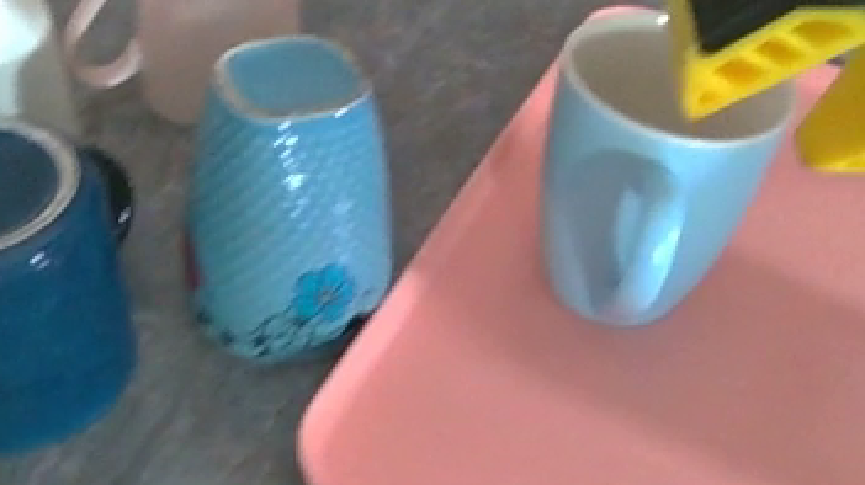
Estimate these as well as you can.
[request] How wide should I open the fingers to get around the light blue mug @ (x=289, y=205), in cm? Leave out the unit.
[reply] 7.0
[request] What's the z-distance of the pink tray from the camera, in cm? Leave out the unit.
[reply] 36.5
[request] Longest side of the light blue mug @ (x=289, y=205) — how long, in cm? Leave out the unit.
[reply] 11.7
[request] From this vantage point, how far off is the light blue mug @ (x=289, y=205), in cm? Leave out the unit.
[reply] 32.6
